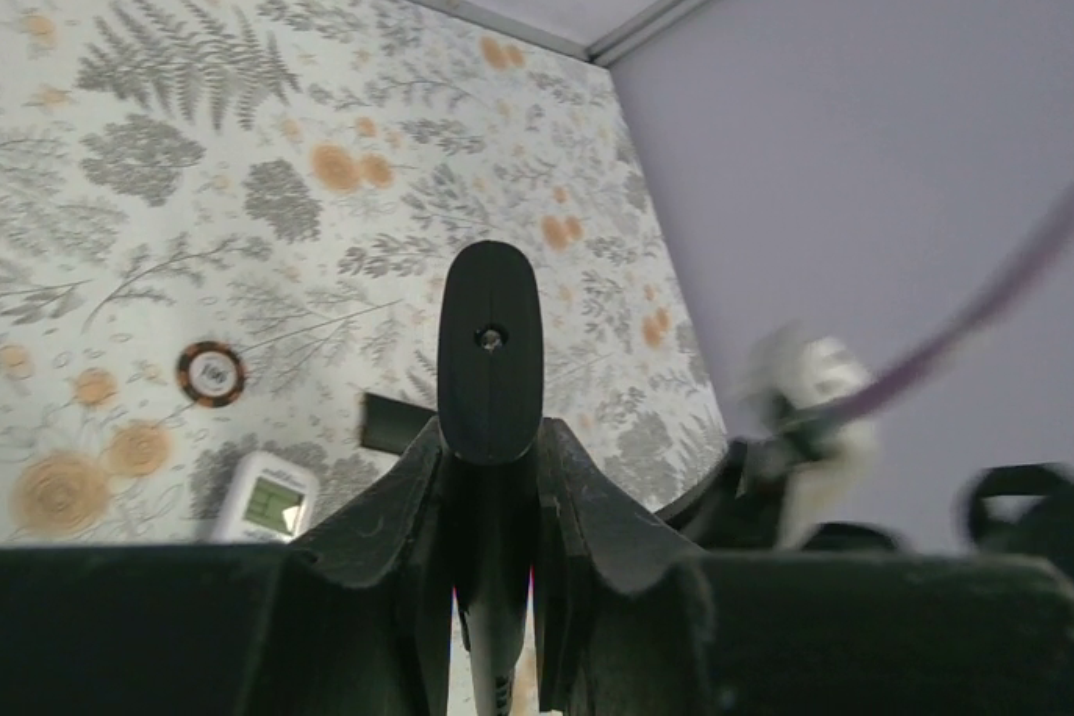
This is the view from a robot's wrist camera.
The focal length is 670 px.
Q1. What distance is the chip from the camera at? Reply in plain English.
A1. Its depth is about 39.1 cm.

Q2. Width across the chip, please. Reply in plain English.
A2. Somewhere near 3.8 cm.

